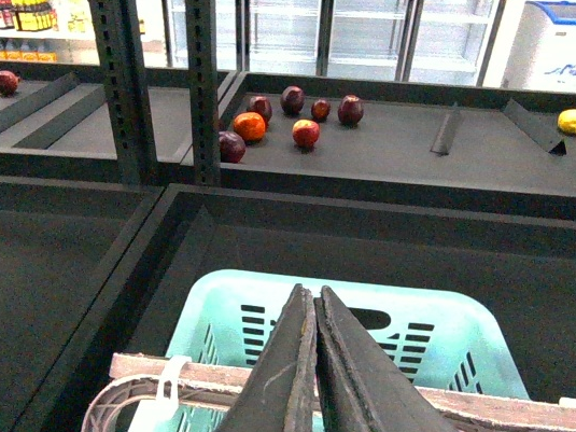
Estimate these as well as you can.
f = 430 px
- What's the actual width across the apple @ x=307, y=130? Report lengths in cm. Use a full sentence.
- A gripper closing on the apple @ x=307, y=130 needs an opening of about 7.7 centimeters.
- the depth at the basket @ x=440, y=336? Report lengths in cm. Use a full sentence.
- The basket @ x=440, y=336 has a depth from the camera of 43.1 centimeters.
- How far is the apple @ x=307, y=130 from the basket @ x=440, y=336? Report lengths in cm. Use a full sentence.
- The straight-line distance between the apple @ x=307, y=130 and the basket @ x=440, y=336 is 86.2 centimeters.
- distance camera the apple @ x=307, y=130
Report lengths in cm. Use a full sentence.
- The camera is separated from the apple @ x=307, y=130 by 121.7 centimeters.
